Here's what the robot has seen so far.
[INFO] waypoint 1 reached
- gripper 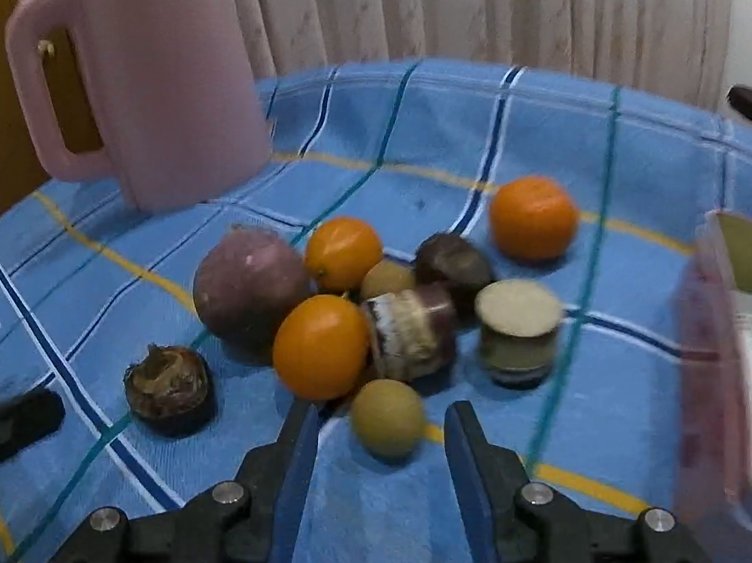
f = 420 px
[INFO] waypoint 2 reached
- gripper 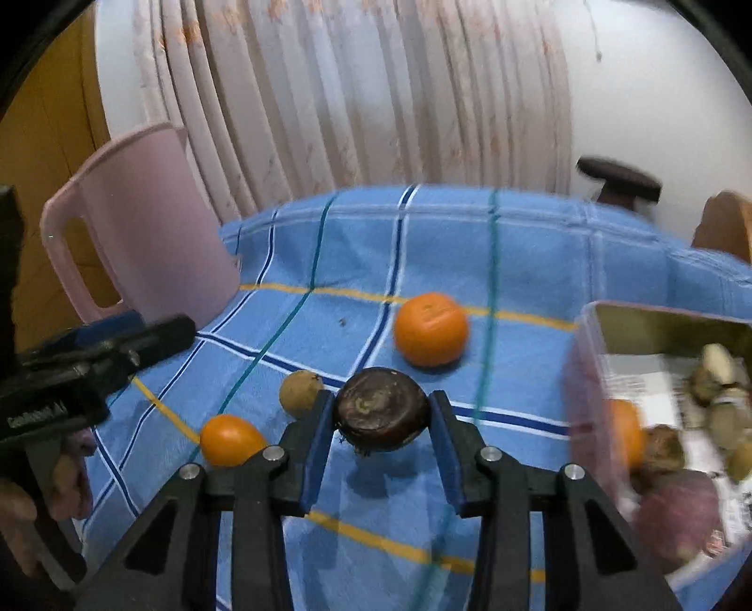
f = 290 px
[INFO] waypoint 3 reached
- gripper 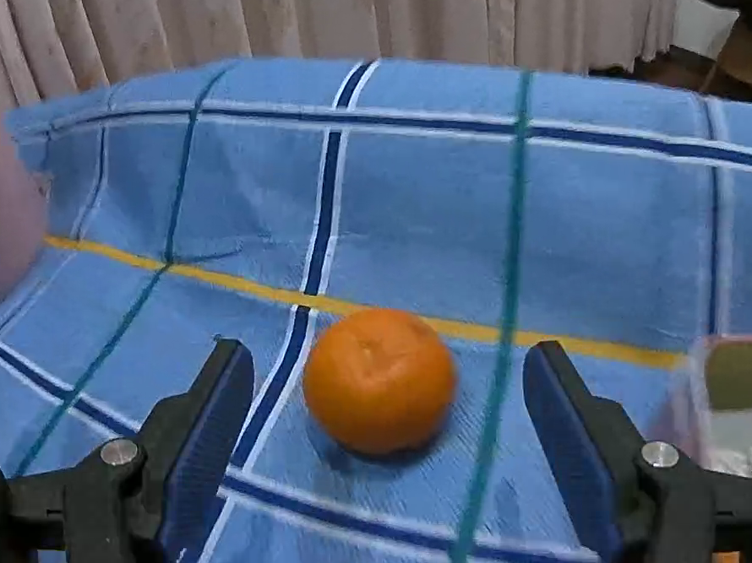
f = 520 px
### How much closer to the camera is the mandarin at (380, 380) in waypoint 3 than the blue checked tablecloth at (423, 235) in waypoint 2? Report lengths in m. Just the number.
0.08

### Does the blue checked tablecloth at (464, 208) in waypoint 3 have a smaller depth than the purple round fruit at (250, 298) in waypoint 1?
No

